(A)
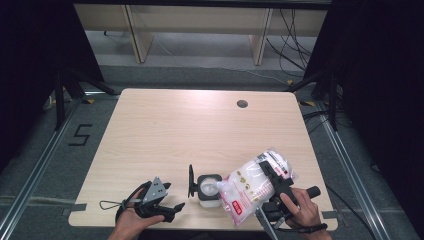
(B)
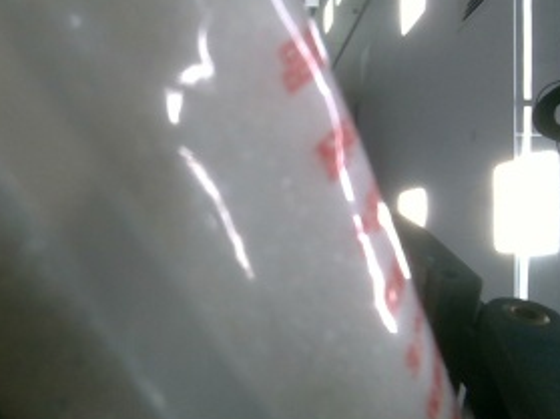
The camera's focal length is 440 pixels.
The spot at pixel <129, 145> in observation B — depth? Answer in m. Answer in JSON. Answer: {"answer_m": 0.048}
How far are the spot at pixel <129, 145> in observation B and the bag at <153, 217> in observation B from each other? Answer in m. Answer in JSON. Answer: {"answer_m": 0.009}
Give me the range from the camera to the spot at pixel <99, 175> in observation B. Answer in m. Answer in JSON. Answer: {"answer_m": 0.047}
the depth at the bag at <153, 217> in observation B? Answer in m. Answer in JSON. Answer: {"answer_m": 0.049}
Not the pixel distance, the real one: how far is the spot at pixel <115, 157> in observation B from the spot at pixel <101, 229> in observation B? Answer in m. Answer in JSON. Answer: {"answer_m": 0.008}
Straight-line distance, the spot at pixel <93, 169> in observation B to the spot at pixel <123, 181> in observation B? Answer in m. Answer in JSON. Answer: {"answer_m": 0.004}
